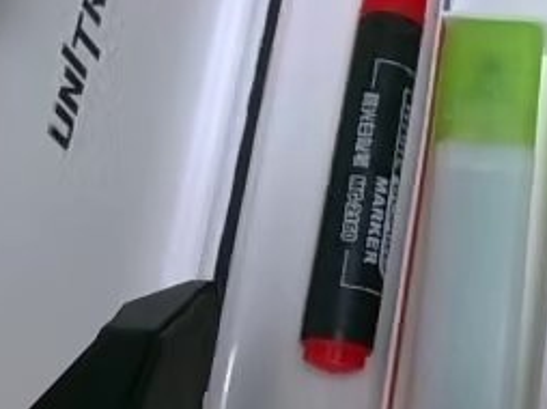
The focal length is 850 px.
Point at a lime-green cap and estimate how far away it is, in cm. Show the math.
Location: (489, 61)
Endpoints: (439, 79), (538, 84)
Size in pixels = sqrt((538 - 439)^2 + (84 - 79)^2) = 99 px
Actual size: about 2.5 cm
Distance = focal length * actual size / size in pixels = 850 * 2.5 / 99 = 21.5 cm
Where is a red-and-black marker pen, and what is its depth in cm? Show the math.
Location: (349, 255)
Endpoints: (337, 139), (402, 151)
Size in pixels = sqrt((402 - 337)^2 + (151 - 139)^2) = 66 px
Actual size: about 1.7 cm
Distance = focal length * actual size / size in pixels = 850 * 1.7 / 66 = 21.9 cm
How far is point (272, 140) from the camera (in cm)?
22.9
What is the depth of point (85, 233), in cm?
18.3
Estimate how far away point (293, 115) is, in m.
0.230
